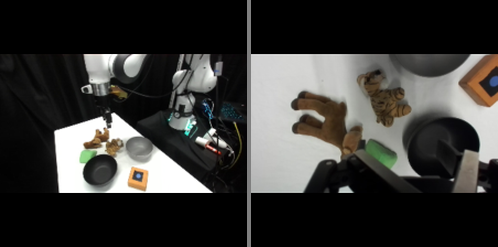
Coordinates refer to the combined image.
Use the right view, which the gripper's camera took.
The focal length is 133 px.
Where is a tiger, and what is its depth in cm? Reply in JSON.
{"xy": [385, 99], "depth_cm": 27.3}
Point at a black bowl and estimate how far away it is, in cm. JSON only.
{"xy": [427, 141], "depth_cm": 39.1}
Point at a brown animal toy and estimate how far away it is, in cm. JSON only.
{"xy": [334, 123], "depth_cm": 32.8}
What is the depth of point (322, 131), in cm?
33.3
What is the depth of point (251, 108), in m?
0.37
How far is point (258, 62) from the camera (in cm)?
33.2
